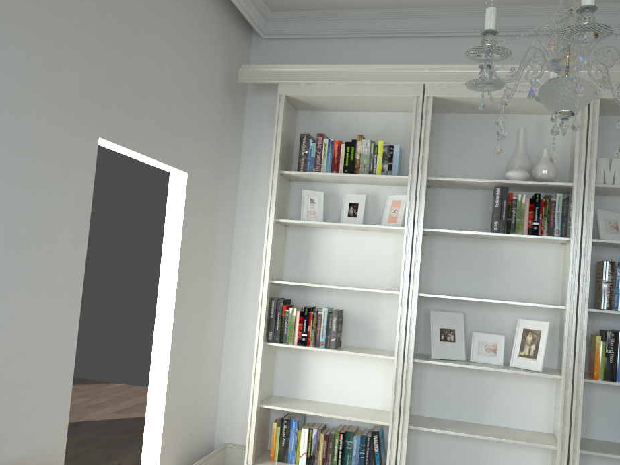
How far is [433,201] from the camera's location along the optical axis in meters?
4.06

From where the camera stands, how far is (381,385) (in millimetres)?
4039

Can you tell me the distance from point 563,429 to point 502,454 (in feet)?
1.83

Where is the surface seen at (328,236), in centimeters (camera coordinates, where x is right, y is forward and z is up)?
(13, 422, -3)

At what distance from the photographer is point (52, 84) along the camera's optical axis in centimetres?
245

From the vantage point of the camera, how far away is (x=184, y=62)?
3.50m

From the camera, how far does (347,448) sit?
3851mm

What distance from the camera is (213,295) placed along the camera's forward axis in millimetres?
4108

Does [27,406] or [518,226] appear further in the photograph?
[518,226]

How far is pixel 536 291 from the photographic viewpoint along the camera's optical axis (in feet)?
12.6

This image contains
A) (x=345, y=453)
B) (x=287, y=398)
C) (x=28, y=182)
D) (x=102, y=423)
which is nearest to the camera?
(x=28, y=182)

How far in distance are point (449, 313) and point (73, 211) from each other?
2.37 m

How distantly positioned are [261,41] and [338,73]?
903 millimetres

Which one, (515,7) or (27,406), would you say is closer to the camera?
(27,406)

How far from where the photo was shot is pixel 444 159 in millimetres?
4062

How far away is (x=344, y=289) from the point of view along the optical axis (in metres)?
4.16

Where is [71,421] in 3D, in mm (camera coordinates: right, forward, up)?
(-2071, 5216, -1645)

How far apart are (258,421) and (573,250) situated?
7.43 feet

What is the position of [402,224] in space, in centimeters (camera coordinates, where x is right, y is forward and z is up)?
(64, 410, 6)

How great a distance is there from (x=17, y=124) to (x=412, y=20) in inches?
111

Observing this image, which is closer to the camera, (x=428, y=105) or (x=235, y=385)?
(x=428, y=105)

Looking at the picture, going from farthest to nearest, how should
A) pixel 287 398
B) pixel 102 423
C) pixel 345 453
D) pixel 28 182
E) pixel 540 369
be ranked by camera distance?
1. pixel 102 423
2. pixel 287 398
3. pixel 345 453
4. pixel 540 369
5. pixel 28 182

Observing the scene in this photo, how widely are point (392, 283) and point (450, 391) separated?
0.81m
